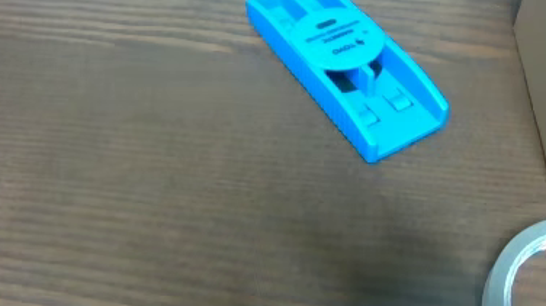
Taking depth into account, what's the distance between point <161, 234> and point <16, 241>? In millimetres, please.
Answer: 68 mm
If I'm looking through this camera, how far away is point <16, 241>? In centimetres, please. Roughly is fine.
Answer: 24 cm
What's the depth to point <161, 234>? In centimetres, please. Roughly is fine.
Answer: 23 cm
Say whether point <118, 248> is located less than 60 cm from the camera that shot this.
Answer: yes
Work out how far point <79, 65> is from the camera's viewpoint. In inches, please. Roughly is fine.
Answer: 13 in
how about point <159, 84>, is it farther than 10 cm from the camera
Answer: yes
